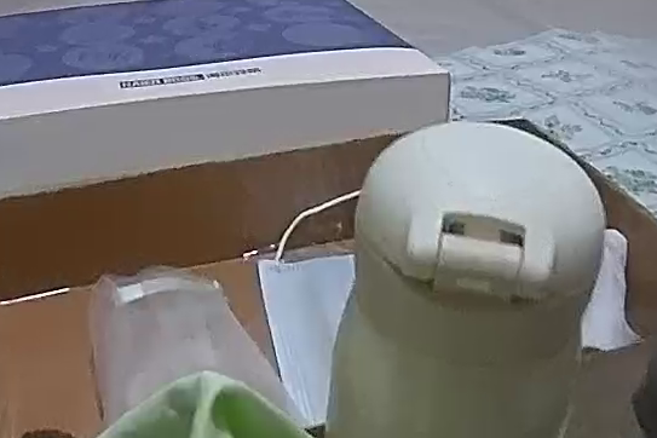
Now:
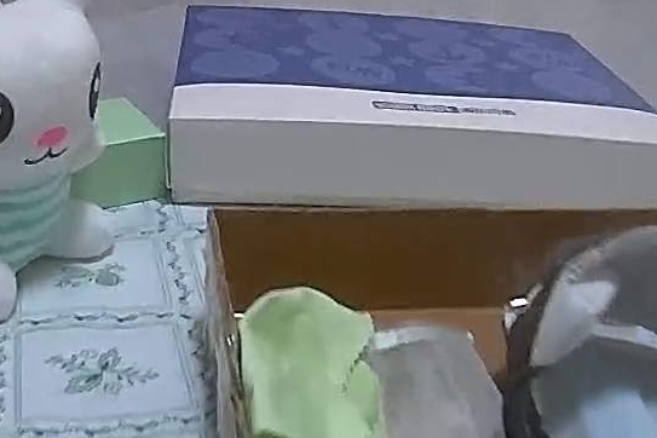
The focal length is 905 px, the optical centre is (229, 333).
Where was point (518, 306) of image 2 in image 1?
[272, 249]
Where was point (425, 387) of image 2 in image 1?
[170, 332]
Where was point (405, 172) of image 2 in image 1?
[159, 144]
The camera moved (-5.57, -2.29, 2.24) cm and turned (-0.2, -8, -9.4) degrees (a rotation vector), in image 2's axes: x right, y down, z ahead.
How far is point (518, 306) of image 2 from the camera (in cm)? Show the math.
Match in image 1: (272, 249)
Lens distortion: too large to triangulate
Estimated depth ~ 47.8 cm
